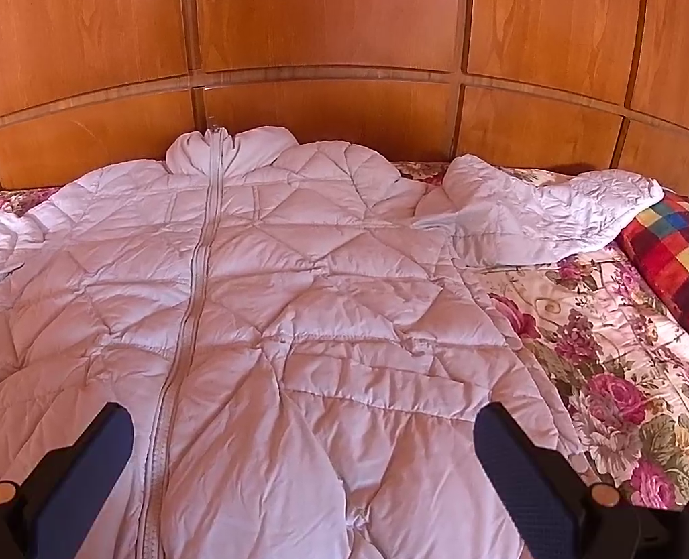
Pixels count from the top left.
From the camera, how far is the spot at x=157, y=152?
Roughly 523 mm

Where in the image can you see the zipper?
x=186, y=342

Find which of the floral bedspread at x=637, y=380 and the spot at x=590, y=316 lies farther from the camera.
The spot at x=590, y=316

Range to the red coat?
Can't see any red coat

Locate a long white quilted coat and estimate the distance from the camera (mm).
x=276, y=326, 284 mm

